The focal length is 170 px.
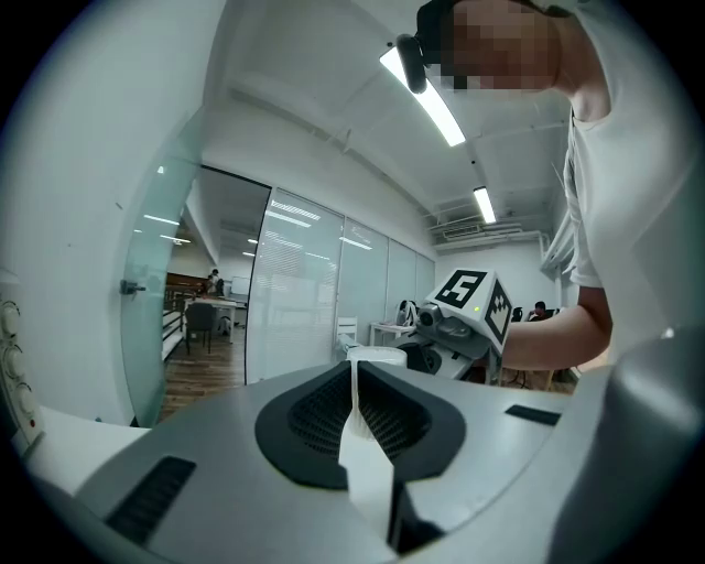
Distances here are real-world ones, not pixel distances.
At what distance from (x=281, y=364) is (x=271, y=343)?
30.7cm

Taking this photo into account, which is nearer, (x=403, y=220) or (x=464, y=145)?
(x=464, y=145)

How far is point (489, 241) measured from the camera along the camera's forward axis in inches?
133.83

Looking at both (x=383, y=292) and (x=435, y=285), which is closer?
(x=383, y=292)

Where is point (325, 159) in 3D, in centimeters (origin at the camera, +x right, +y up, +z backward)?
(-46.9, 189.6, -226.2)

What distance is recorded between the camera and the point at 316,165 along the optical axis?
2.17 m

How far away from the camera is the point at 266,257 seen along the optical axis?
1.75 metres

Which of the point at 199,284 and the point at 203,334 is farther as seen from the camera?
the point at 199,284

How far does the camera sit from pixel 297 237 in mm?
2016

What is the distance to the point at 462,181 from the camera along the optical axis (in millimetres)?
2607

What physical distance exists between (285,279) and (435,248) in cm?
418.2

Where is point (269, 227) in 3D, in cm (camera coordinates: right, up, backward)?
(-100.6, 61.0, -177.4)

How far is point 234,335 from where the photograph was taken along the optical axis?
299.9 cm

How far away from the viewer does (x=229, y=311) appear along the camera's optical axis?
3178 millimetres

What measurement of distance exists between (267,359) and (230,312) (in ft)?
7.25

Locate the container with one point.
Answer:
(375, 356)

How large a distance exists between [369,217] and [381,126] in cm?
147.3

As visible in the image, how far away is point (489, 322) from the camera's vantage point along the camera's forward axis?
4.90 inches
